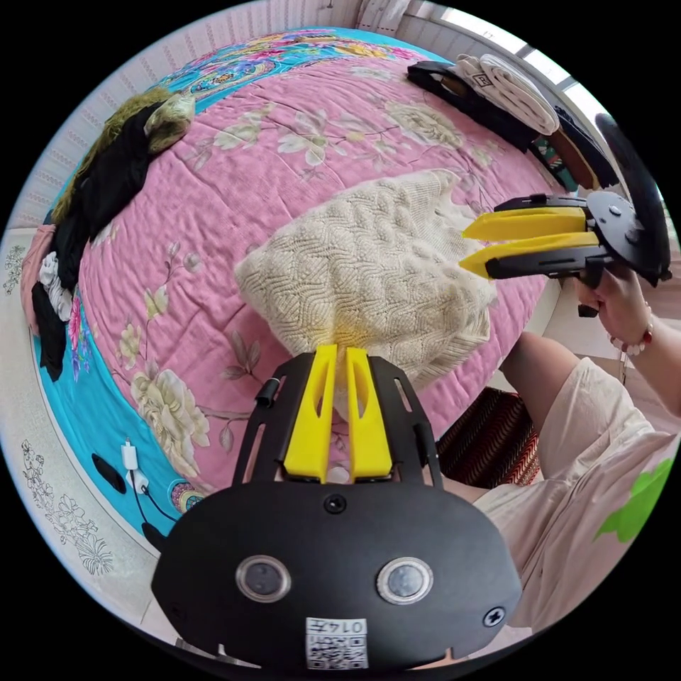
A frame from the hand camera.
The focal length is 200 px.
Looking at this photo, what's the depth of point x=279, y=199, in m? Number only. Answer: 0.234
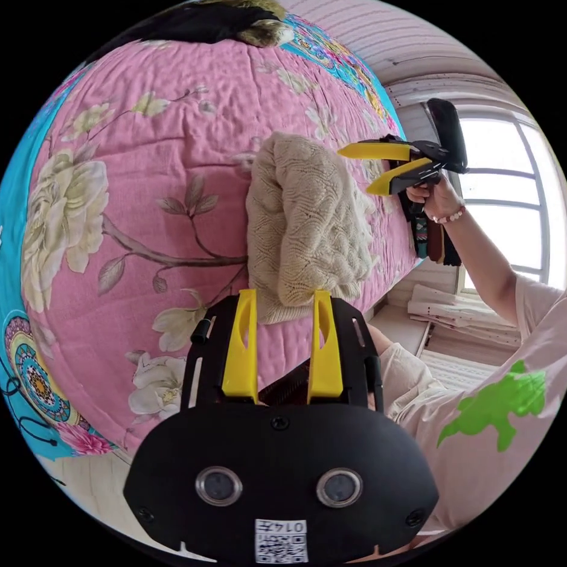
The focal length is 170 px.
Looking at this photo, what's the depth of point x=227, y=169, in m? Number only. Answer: 0.195
